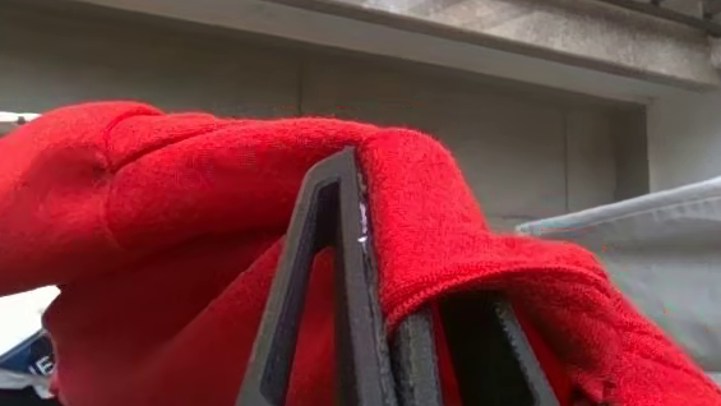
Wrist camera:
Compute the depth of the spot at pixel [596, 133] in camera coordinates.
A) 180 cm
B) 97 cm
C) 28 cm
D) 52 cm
A)

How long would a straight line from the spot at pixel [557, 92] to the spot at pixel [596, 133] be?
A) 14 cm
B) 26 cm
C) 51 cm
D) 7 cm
A)

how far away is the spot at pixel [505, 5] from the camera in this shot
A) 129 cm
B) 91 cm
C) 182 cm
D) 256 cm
A)

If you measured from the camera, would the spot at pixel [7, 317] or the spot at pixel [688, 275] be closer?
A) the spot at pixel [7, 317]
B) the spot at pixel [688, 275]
A)

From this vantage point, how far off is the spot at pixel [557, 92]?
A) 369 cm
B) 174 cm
B)

